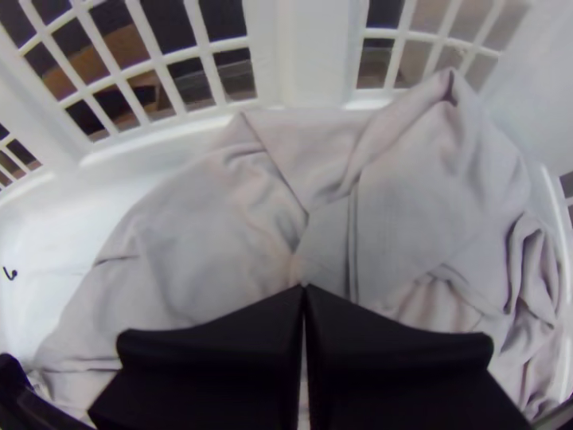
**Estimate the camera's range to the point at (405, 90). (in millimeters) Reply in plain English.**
Maybe 123 mm.

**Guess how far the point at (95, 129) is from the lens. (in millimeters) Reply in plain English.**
The point at (95, 129) sits about 121 mm away.

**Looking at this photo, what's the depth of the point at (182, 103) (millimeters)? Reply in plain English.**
I'd estimate 119 mm.

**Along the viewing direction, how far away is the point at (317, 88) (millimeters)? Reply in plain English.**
Approximately 121 mm.

